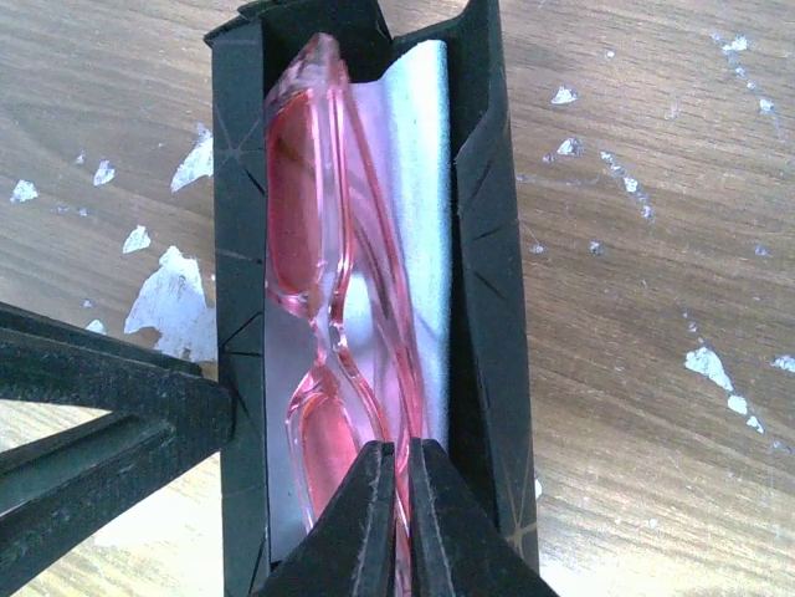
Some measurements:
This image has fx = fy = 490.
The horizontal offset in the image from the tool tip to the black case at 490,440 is 16 mm to the right.
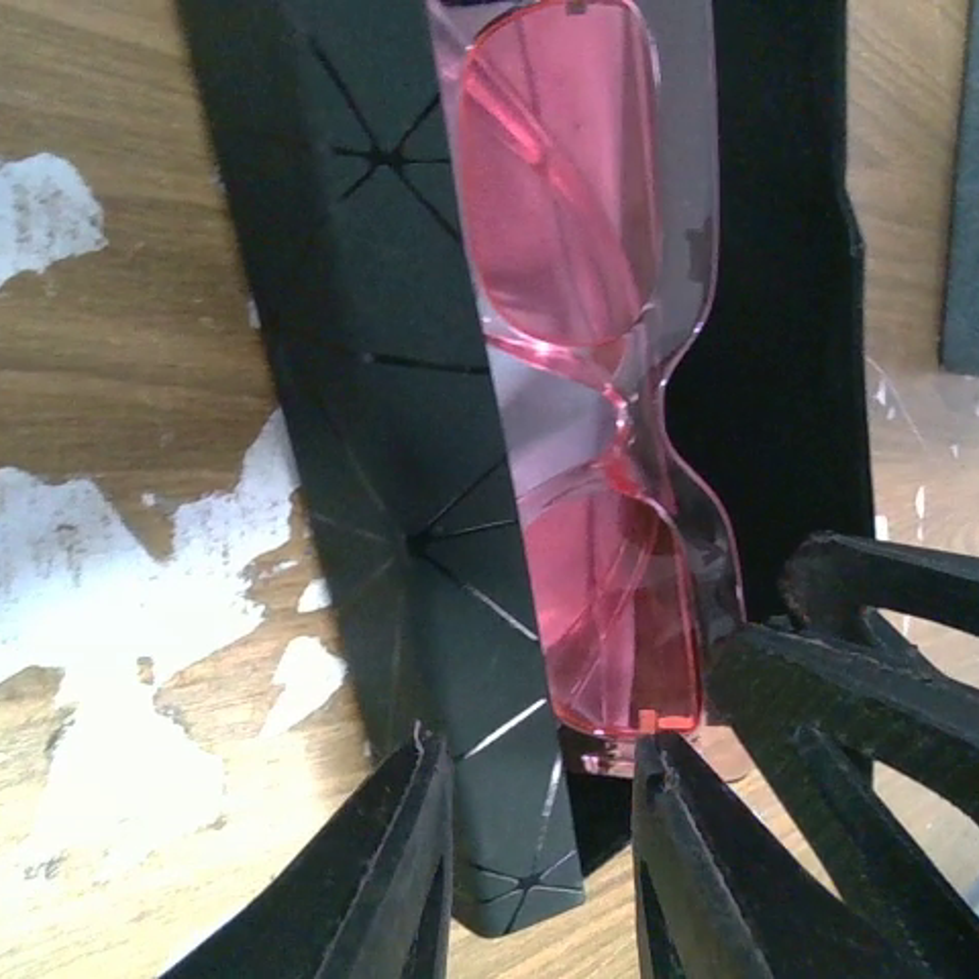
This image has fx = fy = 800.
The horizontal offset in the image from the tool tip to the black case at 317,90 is 28 mm to the left.
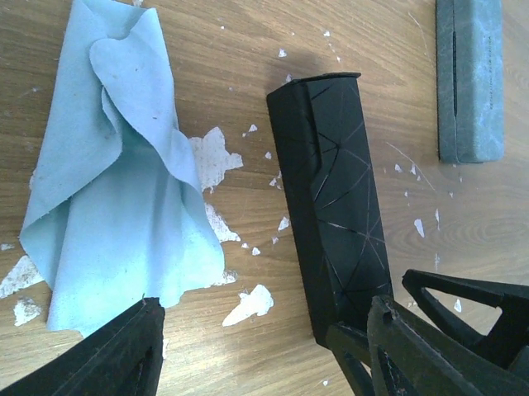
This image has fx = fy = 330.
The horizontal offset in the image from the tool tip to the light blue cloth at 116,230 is 62 mm to the left.
